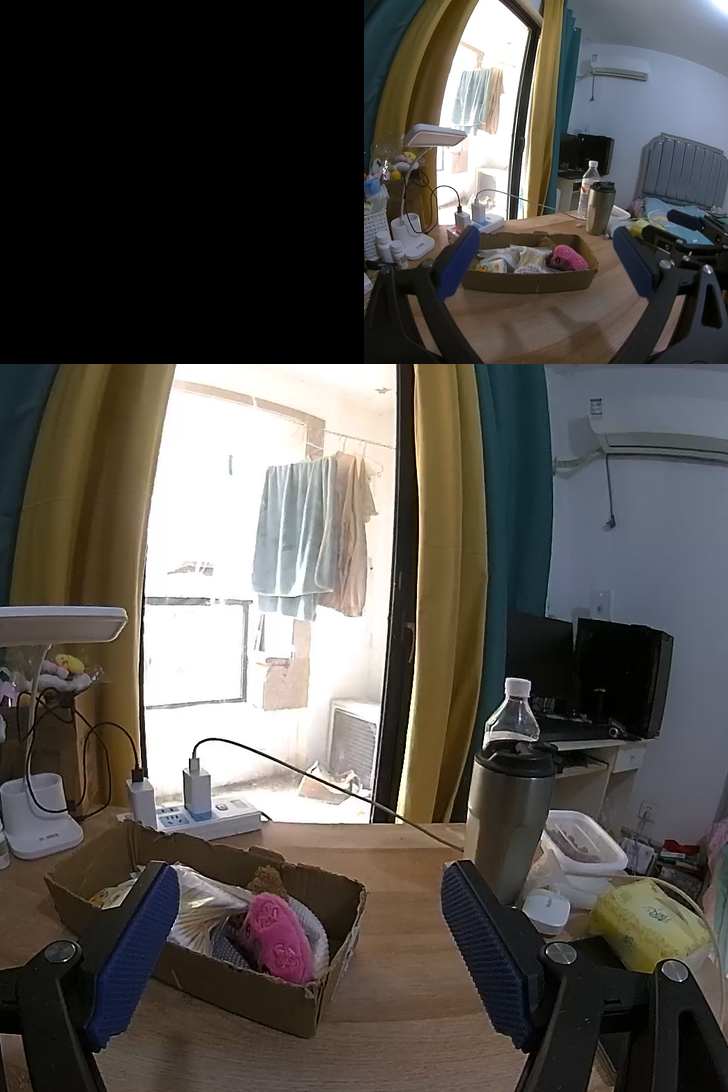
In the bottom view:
the white desk lamp at <40, 823>–the shallow cardboard box at <240, 979> distance:
0.385 meters
the steel tumbler at <510, 818> z-depth:
0.394 meters
real distance the pink plush toy at <277, 933> to the steel tumbler at <510, 818>:
0.243 meters
measured distance the spot at <269, 731> to the spot at <432, 402>:
1.902 meters
camera-to-white desk lamp at <40, 823> distance:
0.422 meters
sensor-to-pink plush toy at <277, 933> distance:
0.266 meters
